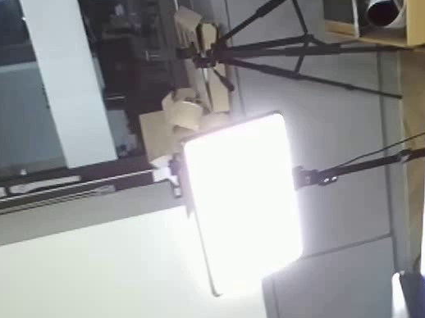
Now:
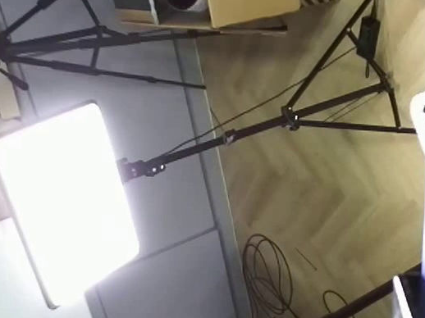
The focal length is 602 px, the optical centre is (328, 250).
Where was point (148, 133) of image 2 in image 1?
[339, 137]
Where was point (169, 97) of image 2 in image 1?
[365, 104]
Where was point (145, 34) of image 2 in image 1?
[347, 45]
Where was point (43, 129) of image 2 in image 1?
[230, 134]
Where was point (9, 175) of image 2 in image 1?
[195, 173]
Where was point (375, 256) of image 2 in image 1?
out of view
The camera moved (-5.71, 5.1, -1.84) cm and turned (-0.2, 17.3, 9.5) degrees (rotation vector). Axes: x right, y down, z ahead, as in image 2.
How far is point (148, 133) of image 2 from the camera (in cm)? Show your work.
Same point in image 1: (339, 137)
Lens distortion: small
Without the rotation = (339, 137) rotated by (0.2, -17.3, -9.5) degrees = (133, 145)
Disparity in x = 133 - 148 = -15 px
Pixels from centre = 133 - 328 = -195 px
Depth = (focal length · move right - pixels from centre · move ahead) / disparity = (602 · (-5.71) - (-195) · (-1.84)) / (-15) = (-3437.42 - 358.8) / (-15) = -3796.22 / (-15) = 253.1 cm
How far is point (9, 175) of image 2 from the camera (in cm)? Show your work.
Same point in image 1: (195, 173)
Lens distortion: small
Without the rotation = (195, 173) rotated by (0.2, -17.3, -9.5) degrees = (-29, 203)
Disparity in x = -29 - 9 = -38 px
Pixels from centre = -29 - 328 = -357 px
Depth = (focal length · move right - pixels from centre · move ahead) / disparity = (602 · (-5.71) - (-357) · (-1.84)) / (-38) = (-3437.42 - 656.88) / (-38) = -4094.3 / (-38) = 107.7 cm
